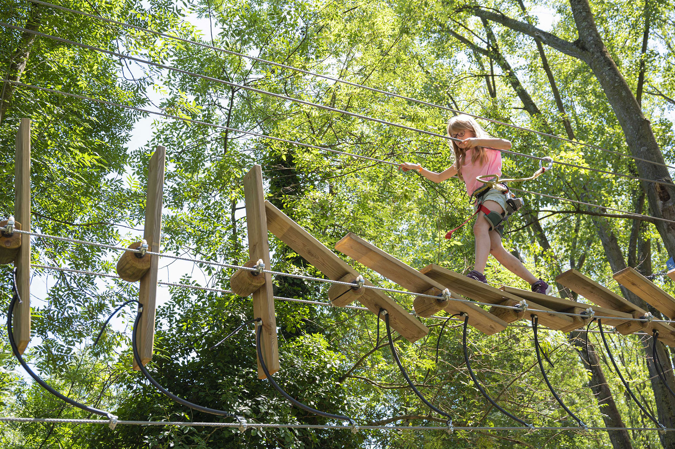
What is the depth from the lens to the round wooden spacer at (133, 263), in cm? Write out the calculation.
Edges: (146, 241), (120, 277)
Physical size across the line of sight ≈ 18.8 cm
Size in pixels = √((146 − 120)² + (277 − 241)²) = 44 px
Focal length ≈ 570 px
Depth = focal length × physical size / size in pixels = 570 × 18.8 / 44 = 243.5 cm
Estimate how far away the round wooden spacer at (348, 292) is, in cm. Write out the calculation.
Edges: (329, 299), (364, 279)
Physical size across the line of sight ≈ 21.0 cm
Size in pixels = √((364 − 329)² + (299 − 279)²) = 40 px
Depth = focal length × physical size / size in pixels = 570 × 21.0 / 40 = 299.2 cm
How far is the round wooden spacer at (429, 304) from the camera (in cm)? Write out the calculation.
Edges: (414, 310), (449, 291)
Physical size across the line of sight ≈ 22.3 cm
Size in pixels = √((449 − 414)² + (310 − 291)²) = 40 px
Depth = focal length × physical size / size in pixels = 570 × 22.3 / 40 = 317.8 cm
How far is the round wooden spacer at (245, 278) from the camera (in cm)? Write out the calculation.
Edges: (232, 290), (264, 264)
Physical size across the line of sight ≈ 19.4 cm
Size in pixels = √((264 − 232)² + (290 − 264)²) = 41 px
Depth = focal length × physical size / size in pixels = 570 × 19.4 / 41 = 269.7 cm
